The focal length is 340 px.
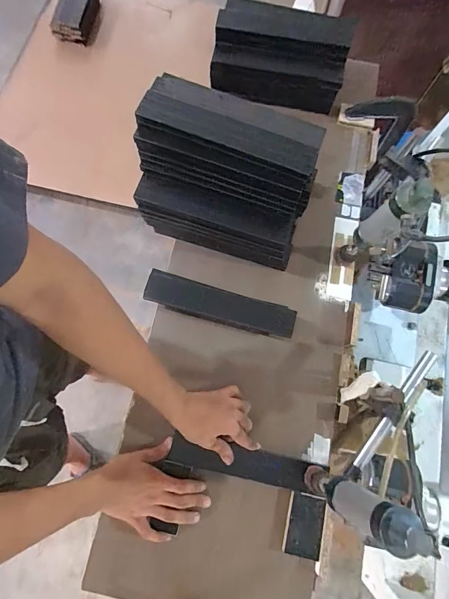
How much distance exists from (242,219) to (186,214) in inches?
3.96

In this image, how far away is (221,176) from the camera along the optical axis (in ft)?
1.85

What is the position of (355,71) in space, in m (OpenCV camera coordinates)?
(0.352, -0.616, 0.921)

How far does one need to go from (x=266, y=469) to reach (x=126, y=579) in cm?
29.4

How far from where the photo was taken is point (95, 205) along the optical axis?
169.1 cm

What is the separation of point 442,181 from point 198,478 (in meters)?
1.20

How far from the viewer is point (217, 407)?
57.6 centimetres

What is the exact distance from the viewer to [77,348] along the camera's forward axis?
1.445 ft

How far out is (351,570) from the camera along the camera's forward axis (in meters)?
1.34

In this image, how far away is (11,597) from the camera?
49.30 inches

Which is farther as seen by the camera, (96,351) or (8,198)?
(96,351)

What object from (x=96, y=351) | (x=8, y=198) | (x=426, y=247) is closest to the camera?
(x=8, y=198)

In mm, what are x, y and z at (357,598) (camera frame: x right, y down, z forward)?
(507, 1142, 1307)

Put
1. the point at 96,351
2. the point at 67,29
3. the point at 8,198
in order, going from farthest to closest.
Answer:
the point at 67,29 → the point at 96,351 → the point at 8,198

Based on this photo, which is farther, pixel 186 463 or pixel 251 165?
pixel 186 463

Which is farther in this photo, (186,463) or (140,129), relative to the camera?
(186,463)

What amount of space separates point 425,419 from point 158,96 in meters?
0.98

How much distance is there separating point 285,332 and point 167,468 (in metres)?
0.32

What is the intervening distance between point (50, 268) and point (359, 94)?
1.02 meters

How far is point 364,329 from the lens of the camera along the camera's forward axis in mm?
769

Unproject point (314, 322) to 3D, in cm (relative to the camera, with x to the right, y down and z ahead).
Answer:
(18.2, 4.5, 68.9)

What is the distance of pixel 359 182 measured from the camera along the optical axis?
78.8 cm

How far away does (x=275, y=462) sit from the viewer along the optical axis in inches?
24.26
